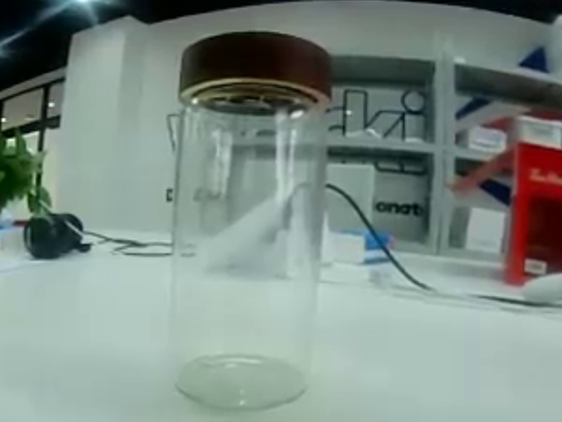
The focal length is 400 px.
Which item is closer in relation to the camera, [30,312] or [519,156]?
[30,312]

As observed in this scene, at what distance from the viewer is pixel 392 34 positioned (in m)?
2.665

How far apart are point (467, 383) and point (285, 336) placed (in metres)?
0.129

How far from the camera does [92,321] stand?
29.3cm

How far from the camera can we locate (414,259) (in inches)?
34.29

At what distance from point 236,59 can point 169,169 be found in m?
3.058

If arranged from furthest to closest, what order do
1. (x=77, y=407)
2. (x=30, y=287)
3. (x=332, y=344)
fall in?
(x=30, y=287) > (x=332, y=344) > (x=77, y=407)

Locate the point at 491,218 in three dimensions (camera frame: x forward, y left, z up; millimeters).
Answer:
(1951, -1144, 9)

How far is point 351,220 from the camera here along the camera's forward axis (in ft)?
4.007

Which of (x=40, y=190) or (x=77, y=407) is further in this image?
(x=40, y=190)

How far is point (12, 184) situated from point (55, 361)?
766 millimetres

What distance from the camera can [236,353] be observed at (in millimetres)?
171

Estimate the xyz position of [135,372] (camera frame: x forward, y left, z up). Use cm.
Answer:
(20.5, 8.5, -9.1)

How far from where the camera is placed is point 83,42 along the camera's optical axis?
121.75 inches

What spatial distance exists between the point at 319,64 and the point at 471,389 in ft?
0.657

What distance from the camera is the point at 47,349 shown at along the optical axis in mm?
223

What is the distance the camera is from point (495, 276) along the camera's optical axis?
715mm

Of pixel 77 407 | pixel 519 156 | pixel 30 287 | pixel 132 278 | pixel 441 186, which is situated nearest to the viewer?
pixel 77 407

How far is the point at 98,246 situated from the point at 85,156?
2.620 meters

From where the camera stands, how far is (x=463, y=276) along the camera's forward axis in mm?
684

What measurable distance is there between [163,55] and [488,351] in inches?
134.28

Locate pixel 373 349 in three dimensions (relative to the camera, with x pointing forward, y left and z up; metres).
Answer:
(0.269, -0.068, -0.098)

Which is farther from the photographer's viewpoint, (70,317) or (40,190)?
(40,190)
